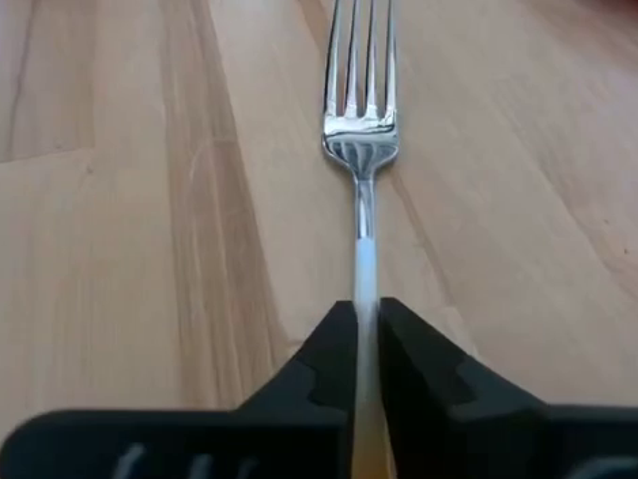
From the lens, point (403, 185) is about 124 mm away.
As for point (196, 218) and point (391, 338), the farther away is point (196, 218).
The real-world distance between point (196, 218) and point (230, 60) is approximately 64 mm.
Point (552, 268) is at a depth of 110 mm.
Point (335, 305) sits 101 mm from the camera.
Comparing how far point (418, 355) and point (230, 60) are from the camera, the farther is point (230, 60).
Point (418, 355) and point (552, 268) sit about 57 mm from each other.
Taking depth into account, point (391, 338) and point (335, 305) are 21 mm apart.
